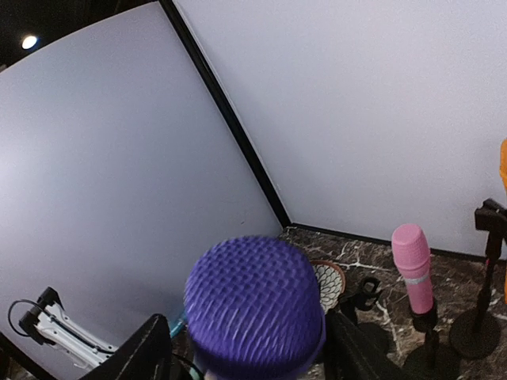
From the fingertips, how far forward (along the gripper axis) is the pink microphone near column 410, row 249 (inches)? 5.3 in
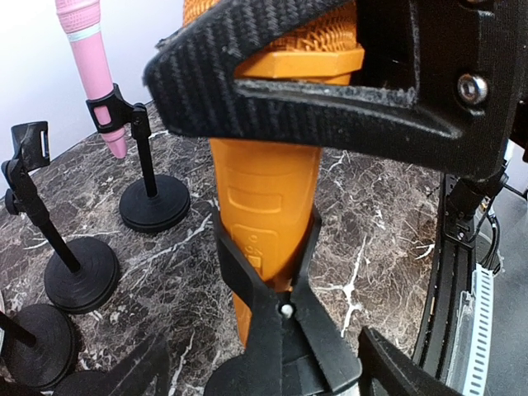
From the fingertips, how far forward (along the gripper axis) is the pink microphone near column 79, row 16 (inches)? 6.8 in
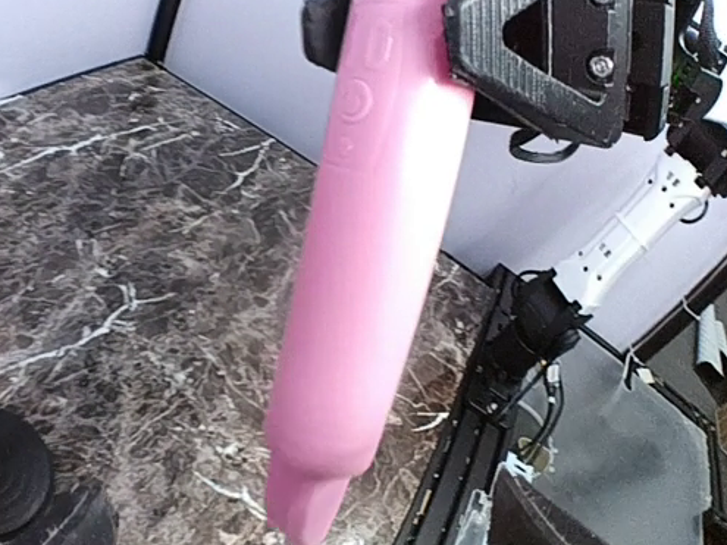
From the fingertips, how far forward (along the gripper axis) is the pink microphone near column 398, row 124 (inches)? 1.7 in
